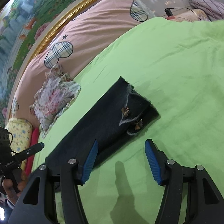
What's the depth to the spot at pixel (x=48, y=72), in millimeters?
540 millimeters.
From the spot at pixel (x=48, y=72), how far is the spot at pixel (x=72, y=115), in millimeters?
About 373 millimeters, straight-line.
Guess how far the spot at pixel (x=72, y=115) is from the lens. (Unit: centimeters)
Estimated at 41.8 centimeters.
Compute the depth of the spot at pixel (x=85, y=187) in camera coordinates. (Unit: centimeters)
14.7 centimeters.
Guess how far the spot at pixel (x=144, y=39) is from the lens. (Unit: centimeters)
32.7 centimeters, roughly.
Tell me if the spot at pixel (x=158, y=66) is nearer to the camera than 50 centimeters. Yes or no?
Yes.
